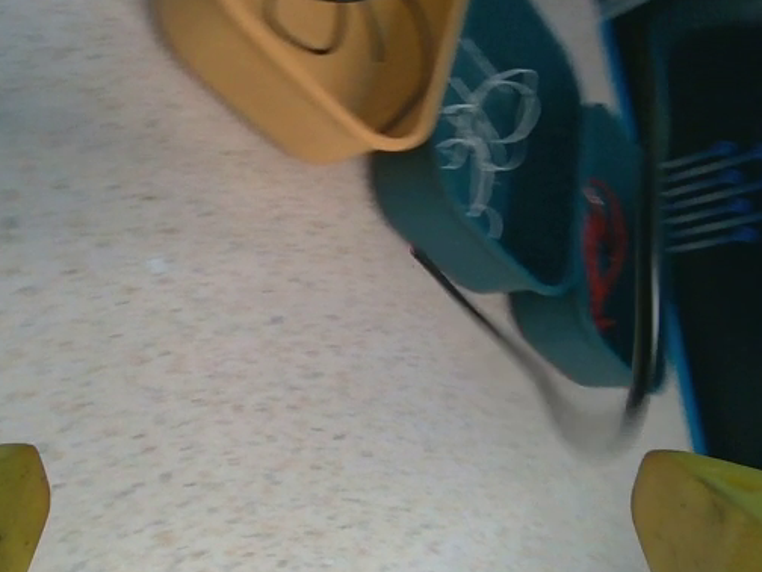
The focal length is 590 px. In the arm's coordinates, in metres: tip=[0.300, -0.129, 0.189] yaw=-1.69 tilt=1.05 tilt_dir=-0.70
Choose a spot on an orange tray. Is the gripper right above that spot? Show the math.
Orange tray: pixel (315, 11)
Spot straight below the gripper: (10, 472)
Gap right in the image ≈ 0.132 m
Gap up in the image ≈ 0.286 m
Image right, in the arm's axes = (cos(yaw), sin(yaw)) = (cos(-1.69), sin(-1.69)) = (-0.119, -0.993)
Image up, in the arm's axes = (-sin(yaw), cos(yaw)) = (0.993, -0.119)
Move = gap right × image right + gap up × image up = 0.132 × (-0.119, -0.993) + 0.286 × (0.993, -0.119) = (0.268, -0.165) m
Goal = tip + move = (0.300, -0.129) + (0.268, -0.165) = (0.568, -0.294) m
Length of the move = √(0.268² + (-0.165)²) = 0.315 m
Lined up (within 0.02 m)? 0.315 ≥ 0.02, so no
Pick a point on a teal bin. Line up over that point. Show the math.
Teal bin: pixel (483, 197)
Spot straight below the gripper: (10, 472)
Gap right in the image ≈ 0.303 m
Gap up in the image ≈ 0.205 m
Image right, in the arm's axes = (cos(yaw), sin(yaw)) = (cos(-1.69), sin(-1.69)) = (-0.119, -0.993)
Image up, in the arm's axes = (-sin(yaw), cos(yaw)) = (0.993, -0.119)
Move = gap right × image right + gap up × image up = 0.303 × (-0.119, -0.993) + 0.205 × (0.993, -0.119) = (0.168, -0.325) m
Goal = tip + move = (0.300, -0.129) + (0.168, -0.325) = (0.468, -0.454) m
Length of the move = √(0.168² + (-0.325)²) = 0.366 m
Lined up already (within 0.02 m)? 0.366 ≥ 0.02, so no
